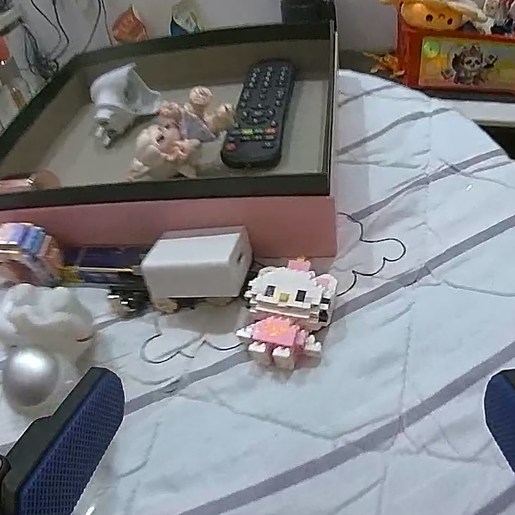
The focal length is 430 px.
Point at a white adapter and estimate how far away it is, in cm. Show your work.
Pixel: (196, 271)
Edge pixels: (142, 278), (253, 258)
Size in pixels = sqrt((253 - 142)^2 + (278 - 258)^2) = 113 px
True size ≈ 6.1 cm
Distance from the camera = focal length * true size / size in pixels = 430 * 6.1 / 113 = 23.2 cm
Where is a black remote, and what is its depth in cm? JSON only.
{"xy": [262, 114], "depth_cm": 33.1}
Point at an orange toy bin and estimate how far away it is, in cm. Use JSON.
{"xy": [463, 60], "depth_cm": 90.4}
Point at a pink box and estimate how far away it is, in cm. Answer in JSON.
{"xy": [140, 194], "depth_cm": 22.9}
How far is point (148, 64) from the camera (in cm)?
39.9
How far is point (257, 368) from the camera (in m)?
0.210
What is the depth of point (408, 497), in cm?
16.0
